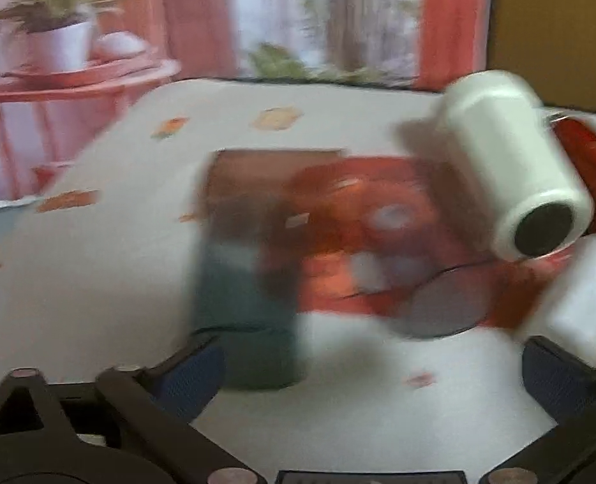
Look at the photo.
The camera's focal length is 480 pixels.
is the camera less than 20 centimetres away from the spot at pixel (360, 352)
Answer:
nope
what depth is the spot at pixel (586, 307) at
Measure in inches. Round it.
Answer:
It's 9 inches away.
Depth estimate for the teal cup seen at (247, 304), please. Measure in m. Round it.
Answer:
About 0.23 metres.
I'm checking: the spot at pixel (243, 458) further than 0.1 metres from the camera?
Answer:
yep
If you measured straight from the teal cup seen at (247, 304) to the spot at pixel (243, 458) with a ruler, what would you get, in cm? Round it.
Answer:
Looks like 8 centimetres.
